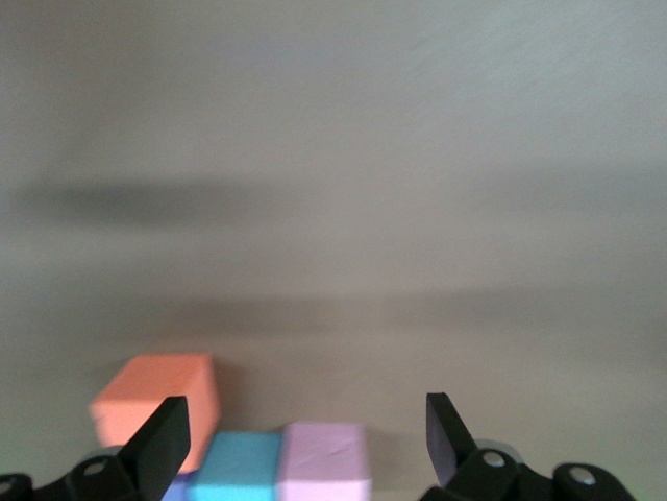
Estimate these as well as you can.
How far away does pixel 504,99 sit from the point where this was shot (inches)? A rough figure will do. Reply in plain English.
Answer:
The distance between the camera and pixel 504,99 comes out to 10 inches.
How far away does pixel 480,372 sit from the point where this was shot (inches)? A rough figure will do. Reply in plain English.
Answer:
The distance between the camera and pixel 480,372 comes out to 13 inches.
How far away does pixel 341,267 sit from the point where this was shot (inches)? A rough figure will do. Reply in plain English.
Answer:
The distance between the camera and pixel 341,267 comes out to 12 inches.
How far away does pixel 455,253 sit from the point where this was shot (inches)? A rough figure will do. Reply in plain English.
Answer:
The distance between the camera and pixel 455,253 comes out to 12 inches.
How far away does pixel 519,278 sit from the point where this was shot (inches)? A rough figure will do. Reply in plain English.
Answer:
The distance between the camera and pixel 519,278 comes out to 12 inches.
